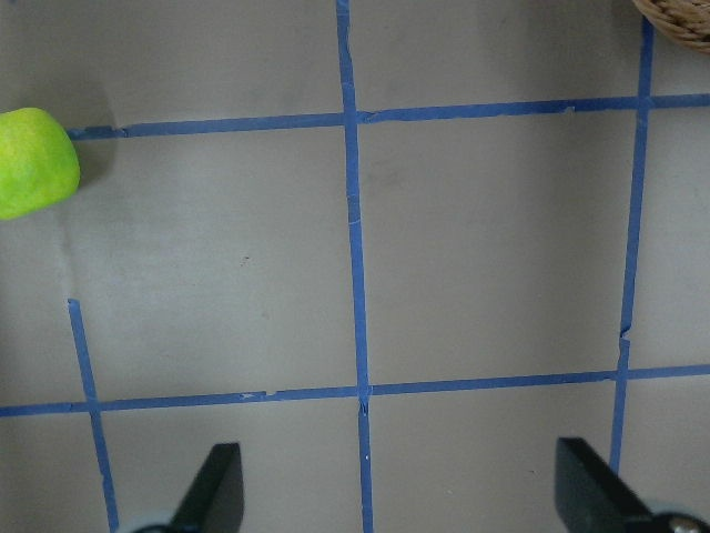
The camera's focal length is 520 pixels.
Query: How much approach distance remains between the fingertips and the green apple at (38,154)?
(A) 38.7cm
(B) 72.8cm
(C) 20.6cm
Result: (C)
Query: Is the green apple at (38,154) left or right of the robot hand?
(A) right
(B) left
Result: (B)
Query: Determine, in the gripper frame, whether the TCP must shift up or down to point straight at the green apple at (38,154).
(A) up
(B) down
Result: (A)
